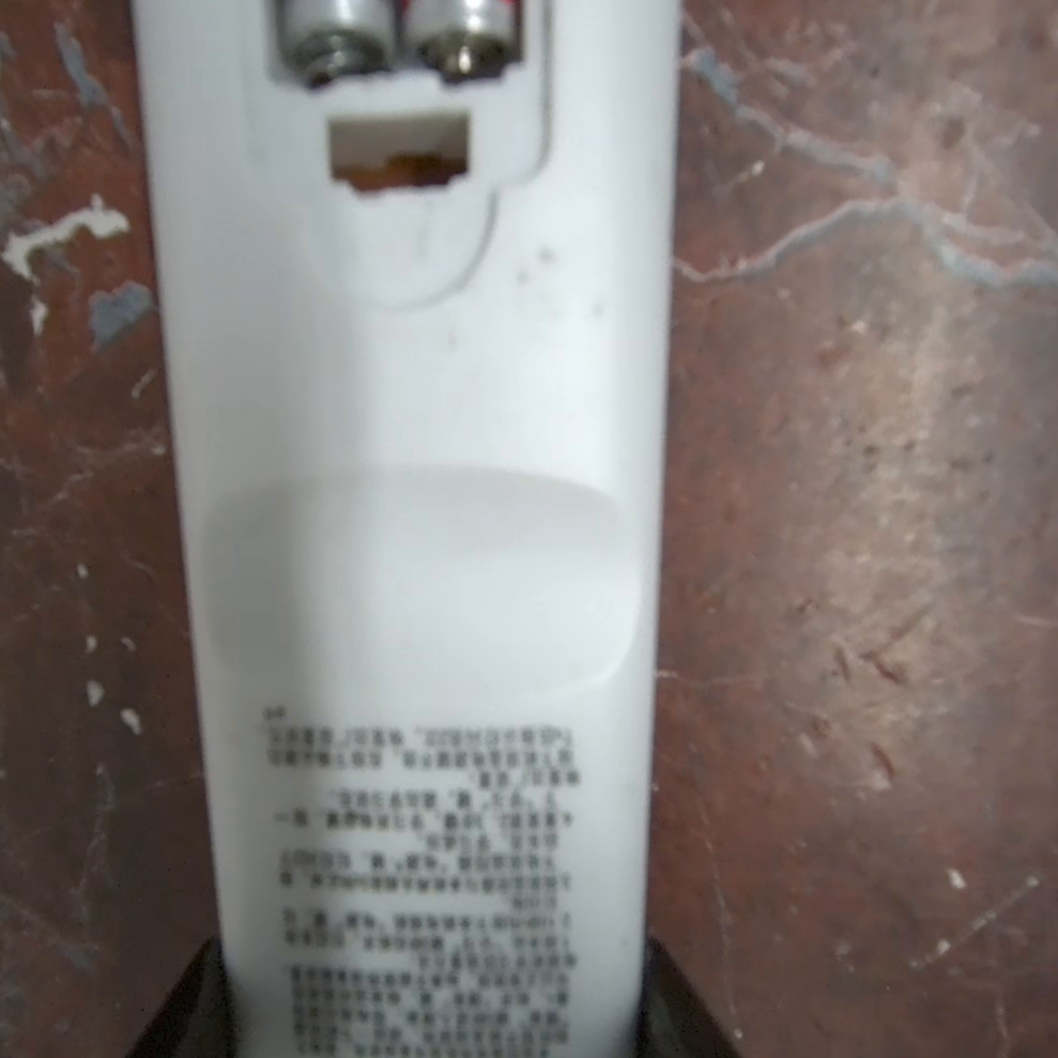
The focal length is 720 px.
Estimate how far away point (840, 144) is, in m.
0.074
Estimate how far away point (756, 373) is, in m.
0.080
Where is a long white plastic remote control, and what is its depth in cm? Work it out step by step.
Pixel: (414, 341)
Opposite edges: (187, 567), (657, 567)
Span in pixels = 657 - 187 = 470 px
True span ~ 4.5 cm
Depth = focal length * true span / span in pixels = 720 * 4.5 / 470 = 6.9 cm
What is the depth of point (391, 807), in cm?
7.2
